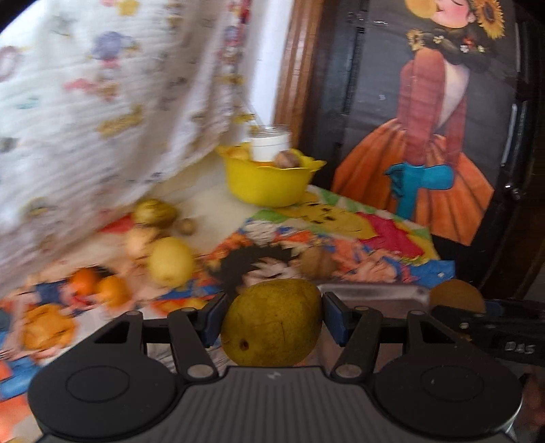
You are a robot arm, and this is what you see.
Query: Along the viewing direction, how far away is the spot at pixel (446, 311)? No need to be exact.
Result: Maybe 16cm.
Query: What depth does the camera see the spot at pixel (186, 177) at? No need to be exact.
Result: Estimated at 47cm.
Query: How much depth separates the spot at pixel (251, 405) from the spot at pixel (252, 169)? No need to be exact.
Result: 39cm behind.
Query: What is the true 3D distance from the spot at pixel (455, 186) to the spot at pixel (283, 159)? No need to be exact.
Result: ~67cm
